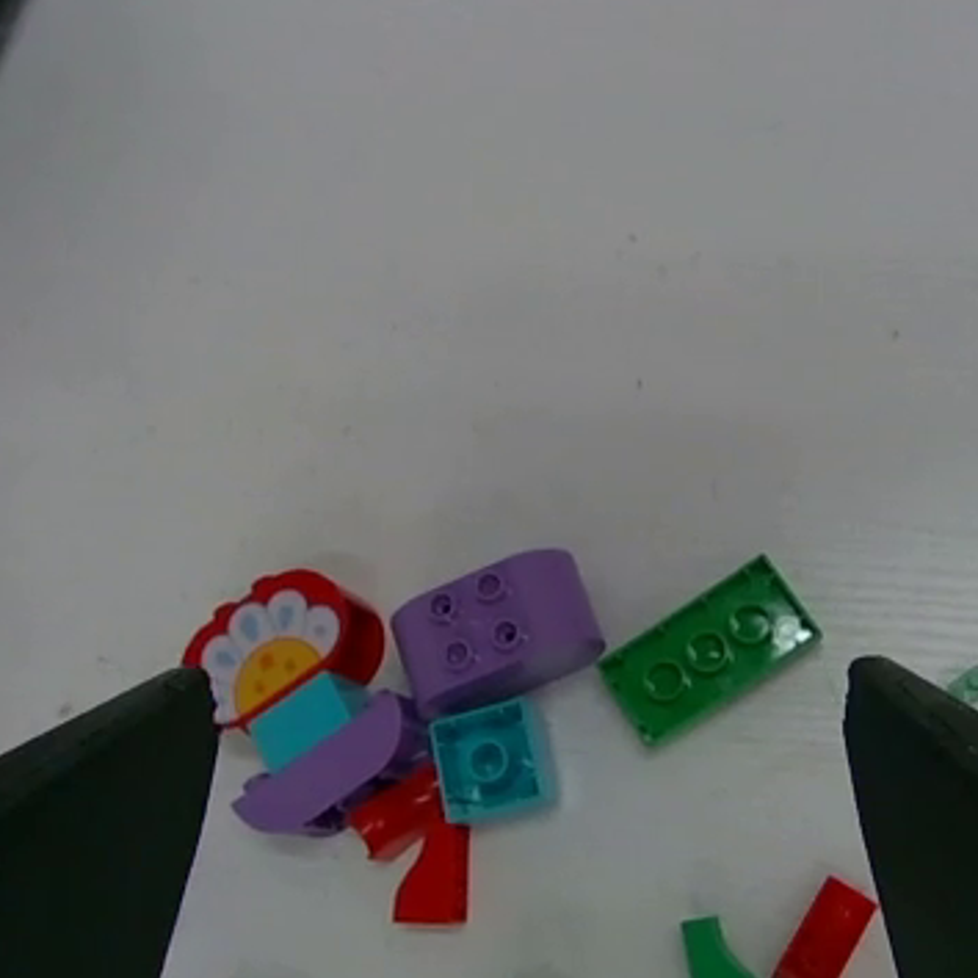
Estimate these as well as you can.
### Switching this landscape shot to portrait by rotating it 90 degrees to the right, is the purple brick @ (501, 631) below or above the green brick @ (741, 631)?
Above

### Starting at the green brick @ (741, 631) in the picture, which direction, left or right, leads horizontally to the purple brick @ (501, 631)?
Left

